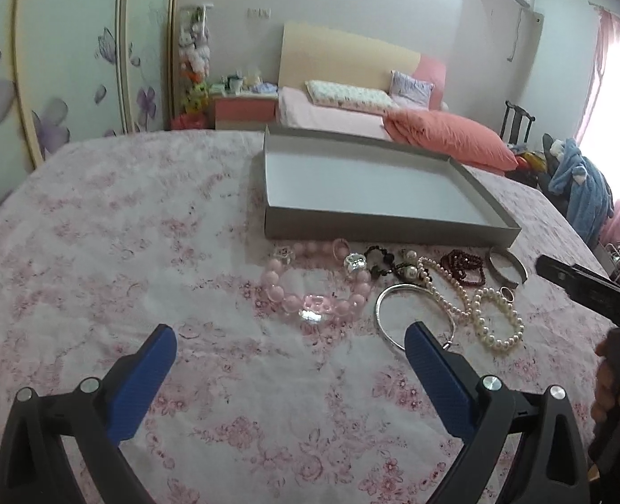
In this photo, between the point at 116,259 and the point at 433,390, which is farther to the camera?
the point at 116,259

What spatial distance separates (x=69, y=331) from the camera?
0.448ft

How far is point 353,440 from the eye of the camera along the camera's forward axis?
0.432 ft

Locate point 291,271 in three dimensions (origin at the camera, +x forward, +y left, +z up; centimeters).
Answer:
(21.9, 1.5, -1.6)

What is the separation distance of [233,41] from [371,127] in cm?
129.3

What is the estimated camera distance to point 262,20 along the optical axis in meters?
1.514

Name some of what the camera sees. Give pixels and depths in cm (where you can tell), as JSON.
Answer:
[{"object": "pink beads", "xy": [316, 292], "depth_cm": 20.8}, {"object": "hoop", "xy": [414, 316]}]

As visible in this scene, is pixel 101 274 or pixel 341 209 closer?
pixel 101 274

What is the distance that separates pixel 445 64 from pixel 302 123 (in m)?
1.775

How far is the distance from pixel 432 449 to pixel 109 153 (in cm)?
51.9

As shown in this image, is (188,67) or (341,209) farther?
(188,67)

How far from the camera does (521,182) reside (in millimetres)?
1892

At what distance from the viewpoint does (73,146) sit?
13.55 inches

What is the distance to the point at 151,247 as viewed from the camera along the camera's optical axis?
21.0cm

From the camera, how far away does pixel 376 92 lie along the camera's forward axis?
1.884 m

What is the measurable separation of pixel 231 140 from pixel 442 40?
2.569 meters

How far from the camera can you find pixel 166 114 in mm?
1759

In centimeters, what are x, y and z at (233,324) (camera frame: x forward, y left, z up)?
(17.5, 5.1, -4.9)
